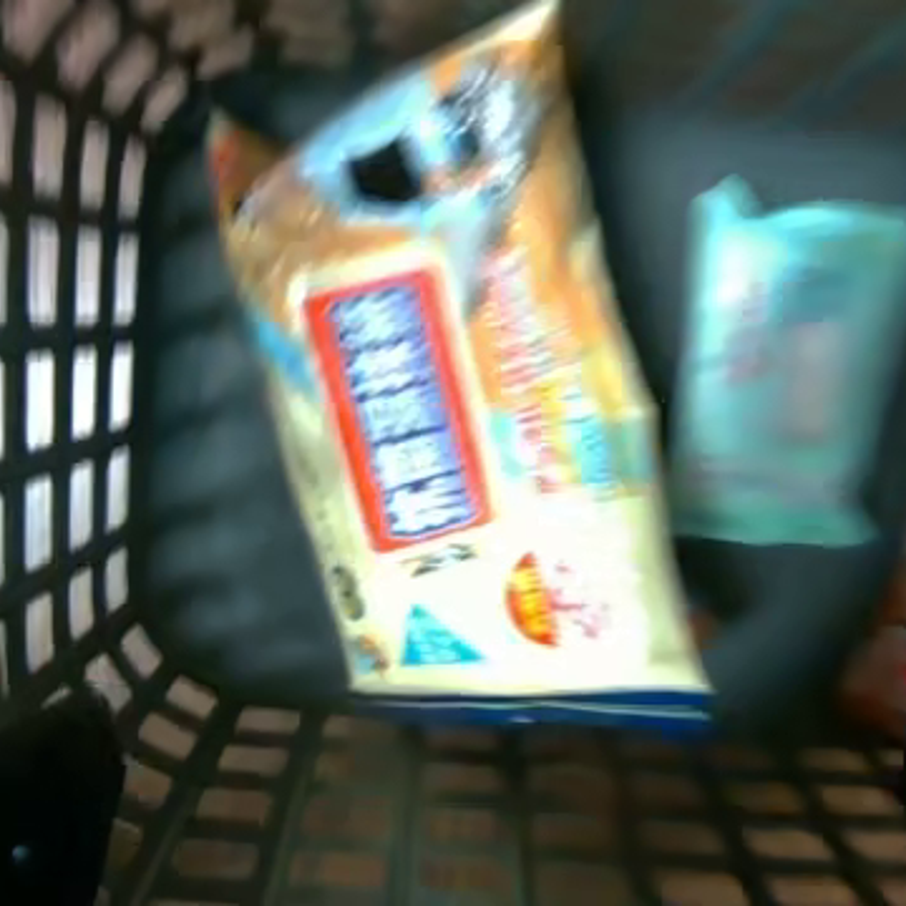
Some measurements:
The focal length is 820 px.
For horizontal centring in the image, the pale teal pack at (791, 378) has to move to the left.
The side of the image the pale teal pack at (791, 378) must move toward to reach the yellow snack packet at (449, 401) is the left.
